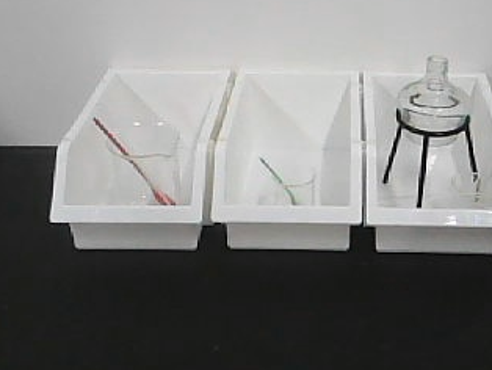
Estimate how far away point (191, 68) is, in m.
0.966
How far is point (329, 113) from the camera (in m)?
0.982
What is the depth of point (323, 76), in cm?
96.6
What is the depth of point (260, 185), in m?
0.935
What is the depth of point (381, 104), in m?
0.970
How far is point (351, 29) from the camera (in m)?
0.949
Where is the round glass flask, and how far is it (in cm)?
(434, 104), 82.6 cm
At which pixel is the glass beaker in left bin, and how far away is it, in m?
(154, 146), 0.982 m
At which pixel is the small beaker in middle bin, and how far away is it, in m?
(284, 190), 0.900 m
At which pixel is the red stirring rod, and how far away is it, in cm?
(149, 184), 89.8 cm
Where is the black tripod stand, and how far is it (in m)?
(426, 134), 0.832 m
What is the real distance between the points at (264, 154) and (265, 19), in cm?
17.8
